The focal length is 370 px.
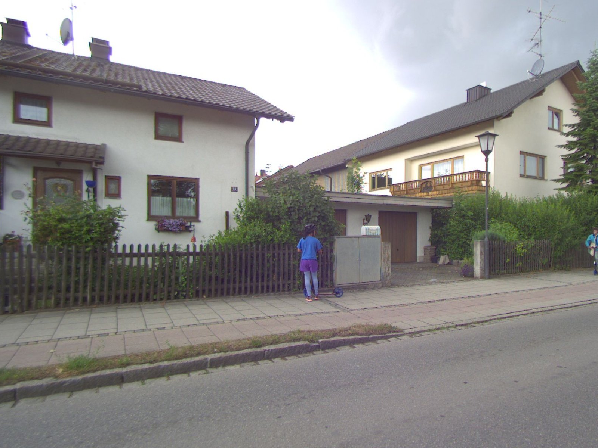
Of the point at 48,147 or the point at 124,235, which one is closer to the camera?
the point at 48,147

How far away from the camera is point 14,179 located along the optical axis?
9.56 metres

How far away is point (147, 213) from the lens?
11.0 metres

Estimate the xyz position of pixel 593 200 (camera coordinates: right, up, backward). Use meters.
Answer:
(12.67, 0.96, -15.06)

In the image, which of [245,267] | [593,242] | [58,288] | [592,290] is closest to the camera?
[58,288]

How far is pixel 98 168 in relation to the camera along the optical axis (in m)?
10.4

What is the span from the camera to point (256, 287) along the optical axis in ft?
26.1

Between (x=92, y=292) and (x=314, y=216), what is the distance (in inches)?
173

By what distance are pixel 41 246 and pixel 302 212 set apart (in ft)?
15.5

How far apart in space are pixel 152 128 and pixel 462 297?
9.42 m

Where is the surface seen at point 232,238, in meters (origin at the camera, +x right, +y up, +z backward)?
(-1.32, -0.27, -7.52)

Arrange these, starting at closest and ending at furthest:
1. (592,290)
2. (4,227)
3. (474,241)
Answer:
(592,290) < (4,227) < (474,241)

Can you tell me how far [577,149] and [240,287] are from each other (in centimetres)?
1784

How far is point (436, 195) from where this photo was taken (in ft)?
57.9

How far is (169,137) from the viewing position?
11214mm

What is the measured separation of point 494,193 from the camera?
48.6ft

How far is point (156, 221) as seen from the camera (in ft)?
35.3

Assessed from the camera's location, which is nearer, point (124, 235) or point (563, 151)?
point (124, 235)

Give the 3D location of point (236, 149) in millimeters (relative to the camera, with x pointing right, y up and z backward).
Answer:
(-1973, 2295, -11983)

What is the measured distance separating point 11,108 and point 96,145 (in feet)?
6.70

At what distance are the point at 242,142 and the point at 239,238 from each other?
5174 millimetres

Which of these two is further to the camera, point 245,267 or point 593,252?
point 593,252

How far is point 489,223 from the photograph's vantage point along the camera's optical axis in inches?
511
